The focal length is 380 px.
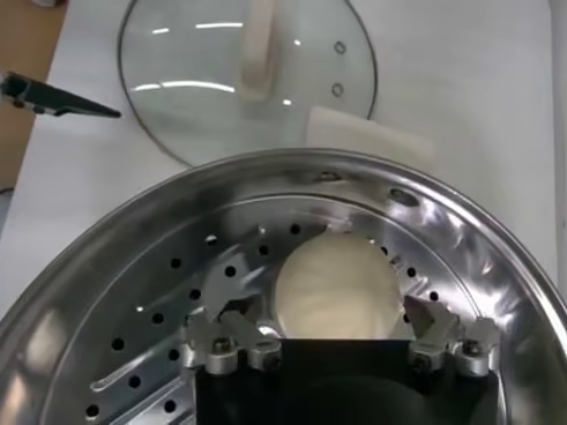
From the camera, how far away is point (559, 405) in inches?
7.25

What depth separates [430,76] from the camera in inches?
17.86

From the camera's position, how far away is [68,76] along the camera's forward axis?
40.4 cm

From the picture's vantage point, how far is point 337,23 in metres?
0.448

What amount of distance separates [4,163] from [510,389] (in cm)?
129.5

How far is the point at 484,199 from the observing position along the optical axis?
1.418 feet

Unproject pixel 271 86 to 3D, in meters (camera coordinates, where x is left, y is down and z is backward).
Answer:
(0.012, -0.140, -0.422)

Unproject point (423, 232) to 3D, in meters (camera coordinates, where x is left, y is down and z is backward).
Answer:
(-0.087, 0.013, -0.227)

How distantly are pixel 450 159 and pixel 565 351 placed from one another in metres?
0.293

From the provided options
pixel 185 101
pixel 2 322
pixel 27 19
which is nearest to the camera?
pixel 2 322

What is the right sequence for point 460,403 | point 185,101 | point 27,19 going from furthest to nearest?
point 27,19, point 185,101, point 460,403

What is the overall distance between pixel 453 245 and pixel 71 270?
7.67 inches

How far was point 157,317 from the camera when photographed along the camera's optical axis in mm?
236

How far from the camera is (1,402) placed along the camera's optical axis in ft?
0.531

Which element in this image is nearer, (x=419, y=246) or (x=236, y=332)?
(x=236, y=332)

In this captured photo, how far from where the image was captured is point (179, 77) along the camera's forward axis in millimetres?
412

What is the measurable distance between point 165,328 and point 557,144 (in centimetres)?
50.8

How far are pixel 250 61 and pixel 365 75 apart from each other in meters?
0.152

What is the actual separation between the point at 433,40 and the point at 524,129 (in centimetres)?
16.3

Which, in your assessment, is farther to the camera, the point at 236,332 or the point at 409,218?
the point at 409,218

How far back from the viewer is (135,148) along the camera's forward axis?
0.397 m

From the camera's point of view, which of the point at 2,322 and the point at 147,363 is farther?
the point at 147,363

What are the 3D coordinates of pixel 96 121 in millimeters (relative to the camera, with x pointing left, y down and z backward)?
(188, -92, -398)
